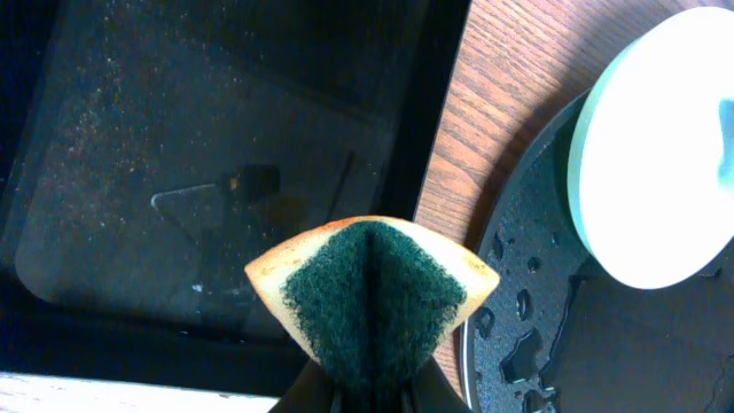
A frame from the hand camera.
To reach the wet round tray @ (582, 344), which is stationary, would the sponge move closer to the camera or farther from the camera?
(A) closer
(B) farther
(B) farther
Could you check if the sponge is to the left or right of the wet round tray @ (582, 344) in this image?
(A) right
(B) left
(B) left
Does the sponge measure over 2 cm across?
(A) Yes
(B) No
(A) Yes
